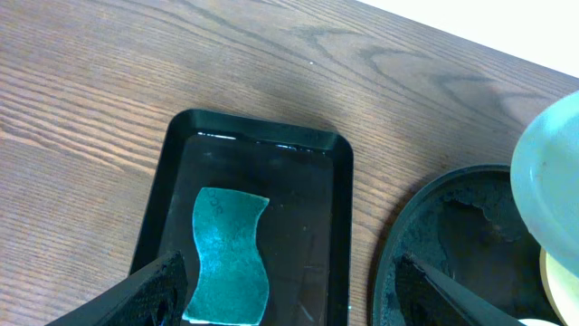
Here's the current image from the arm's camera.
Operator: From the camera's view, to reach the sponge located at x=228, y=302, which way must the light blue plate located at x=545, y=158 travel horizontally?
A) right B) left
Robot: B
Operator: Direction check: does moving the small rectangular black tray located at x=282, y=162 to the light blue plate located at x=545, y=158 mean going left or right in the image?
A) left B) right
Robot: B
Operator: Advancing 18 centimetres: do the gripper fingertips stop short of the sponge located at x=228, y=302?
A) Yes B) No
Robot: B
